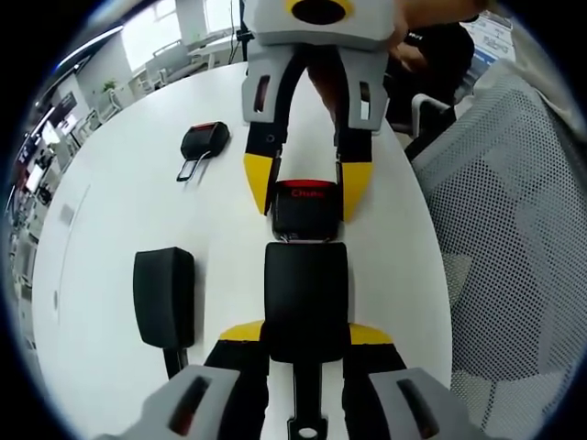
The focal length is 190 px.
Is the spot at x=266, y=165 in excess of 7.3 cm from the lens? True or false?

True.

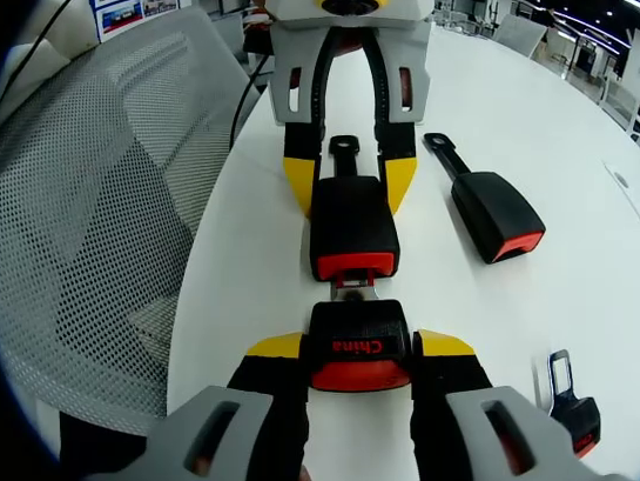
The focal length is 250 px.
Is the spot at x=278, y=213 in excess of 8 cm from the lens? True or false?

True.

